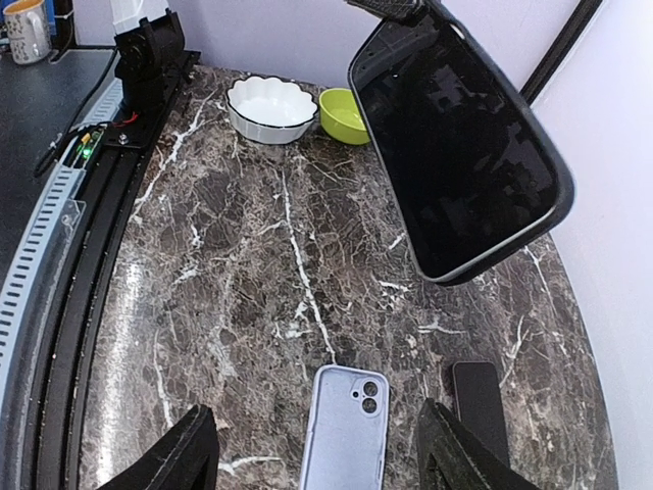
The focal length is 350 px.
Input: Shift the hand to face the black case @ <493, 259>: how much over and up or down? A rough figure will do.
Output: Right by 6 cm and up by 3 cm.
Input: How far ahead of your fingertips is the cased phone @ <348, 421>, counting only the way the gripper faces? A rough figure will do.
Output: 14 cm.
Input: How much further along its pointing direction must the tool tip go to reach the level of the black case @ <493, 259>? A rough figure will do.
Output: 4 cm.
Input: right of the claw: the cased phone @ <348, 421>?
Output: Yes.
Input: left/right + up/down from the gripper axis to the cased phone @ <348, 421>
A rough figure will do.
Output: Right by 3 cm and down by 19 cm.
